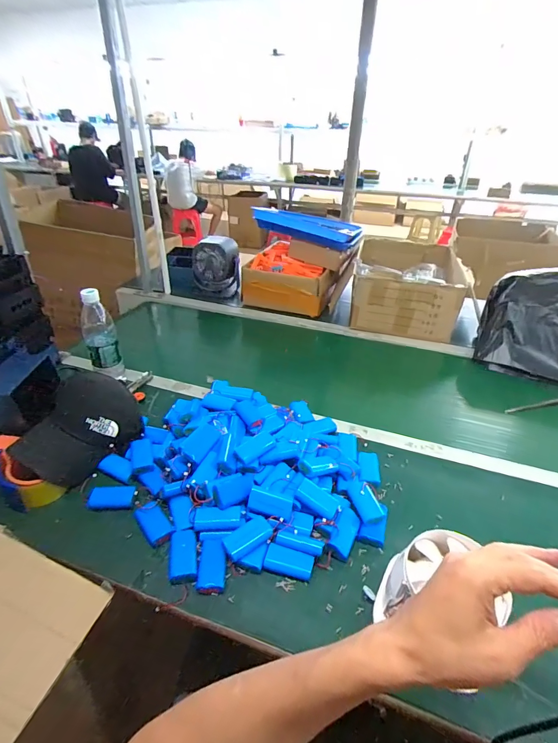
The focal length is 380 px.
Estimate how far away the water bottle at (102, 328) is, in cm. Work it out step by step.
Endpoints: (88, 288), (110, 376)
Physical size: about 19.7 cm
Size in pixels = sqrt((110 - 88)^2 + (376 - 288)^2) = 91 px
Depth = focal length * physical size / size in pixels = 380 * 19.7 / 91 = 82.3 cm
